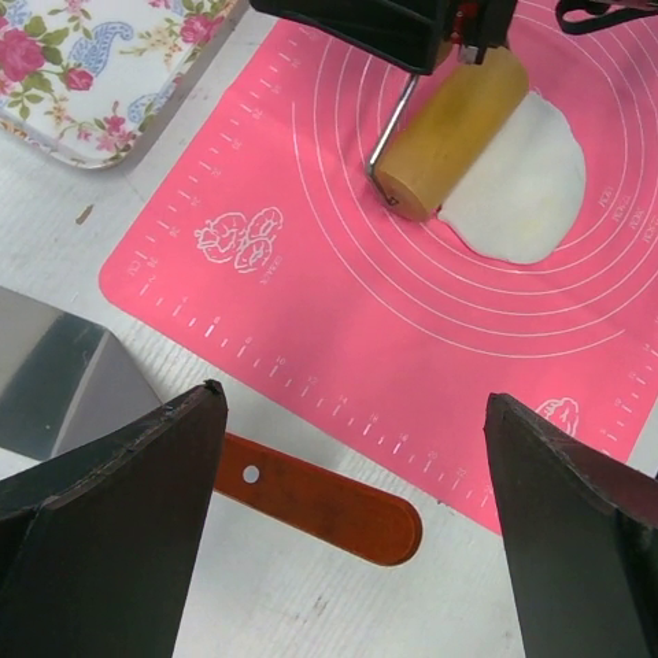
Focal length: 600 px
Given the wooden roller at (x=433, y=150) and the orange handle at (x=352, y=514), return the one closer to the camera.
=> Closer: the orange handle
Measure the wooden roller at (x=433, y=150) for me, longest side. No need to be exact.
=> Around 4in, longest side.
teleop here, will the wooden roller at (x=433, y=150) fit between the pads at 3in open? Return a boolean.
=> True
